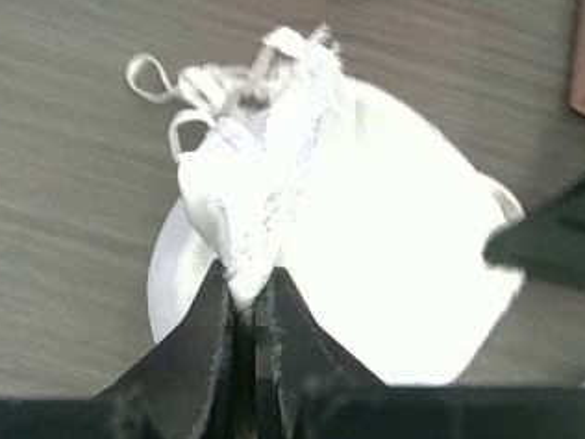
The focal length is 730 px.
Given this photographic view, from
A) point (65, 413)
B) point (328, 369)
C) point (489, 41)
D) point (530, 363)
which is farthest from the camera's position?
point (489, 41)

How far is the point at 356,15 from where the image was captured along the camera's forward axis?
40.8cm

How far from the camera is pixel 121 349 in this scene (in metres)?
0.31

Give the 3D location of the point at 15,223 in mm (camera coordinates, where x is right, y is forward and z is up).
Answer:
(-126, 327, -2)

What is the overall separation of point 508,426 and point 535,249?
29.7 cm

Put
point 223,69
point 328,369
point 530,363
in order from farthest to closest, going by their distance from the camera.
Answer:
point 223,69
point 530,363
point 328,369

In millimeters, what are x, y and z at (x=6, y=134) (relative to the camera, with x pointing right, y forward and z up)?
(-137, 343, 41)

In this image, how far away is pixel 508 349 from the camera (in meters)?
0.34

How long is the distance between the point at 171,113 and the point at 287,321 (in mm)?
268

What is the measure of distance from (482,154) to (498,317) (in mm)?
92

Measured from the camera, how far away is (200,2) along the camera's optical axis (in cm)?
39.3

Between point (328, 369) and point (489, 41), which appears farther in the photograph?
point (489, 41)

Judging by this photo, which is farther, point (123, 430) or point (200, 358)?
point (200, 358)

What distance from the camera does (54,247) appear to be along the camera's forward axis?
0.33m

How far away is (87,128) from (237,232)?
0.762 ft

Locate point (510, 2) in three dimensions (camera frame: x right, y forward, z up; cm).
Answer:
(12.9, 43.2, 12.9)

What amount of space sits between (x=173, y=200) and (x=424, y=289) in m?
0.13

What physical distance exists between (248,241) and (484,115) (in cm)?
28.4

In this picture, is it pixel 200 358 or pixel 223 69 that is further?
pixel 223 69

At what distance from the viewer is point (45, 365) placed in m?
0.30

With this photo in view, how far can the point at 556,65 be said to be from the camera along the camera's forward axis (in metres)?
0.42

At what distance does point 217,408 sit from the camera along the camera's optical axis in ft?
0.27

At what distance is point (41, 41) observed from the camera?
1.203 feet
